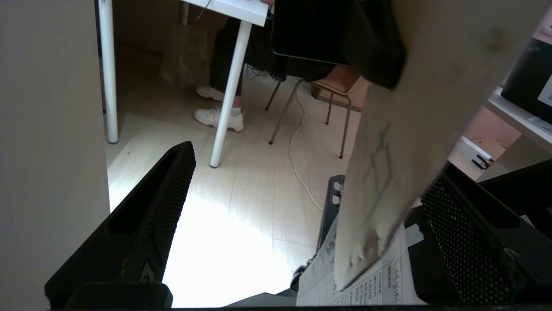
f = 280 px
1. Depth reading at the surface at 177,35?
Somewhere near 1553 mm.
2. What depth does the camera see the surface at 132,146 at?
The depth is 1300 mm.
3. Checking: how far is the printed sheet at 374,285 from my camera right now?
I'd say 262 mm.
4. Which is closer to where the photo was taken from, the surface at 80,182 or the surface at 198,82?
Pretty sure it's the surface at 80,182.
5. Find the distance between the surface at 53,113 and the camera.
I'd estimate 277 mm.
